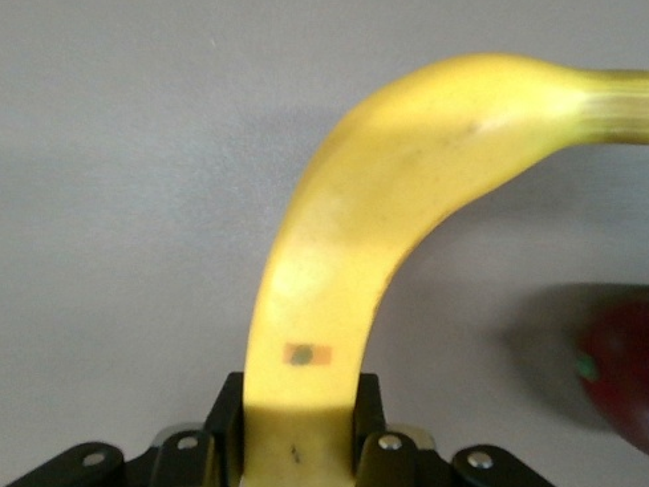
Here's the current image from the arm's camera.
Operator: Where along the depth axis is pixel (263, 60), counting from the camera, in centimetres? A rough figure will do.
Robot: 22 cm.
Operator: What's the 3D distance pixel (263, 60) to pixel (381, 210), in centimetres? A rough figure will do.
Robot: 13 cm.
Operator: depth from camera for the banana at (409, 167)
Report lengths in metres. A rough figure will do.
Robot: 0.12 m.
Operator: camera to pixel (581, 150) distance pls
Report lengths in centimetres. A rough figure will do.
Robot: 21 cm.
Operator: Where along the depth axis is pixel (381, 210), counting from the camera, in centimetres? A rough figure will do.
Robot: 13 cm.
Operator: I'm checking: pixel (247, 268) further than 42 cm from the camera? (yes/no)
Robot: No.
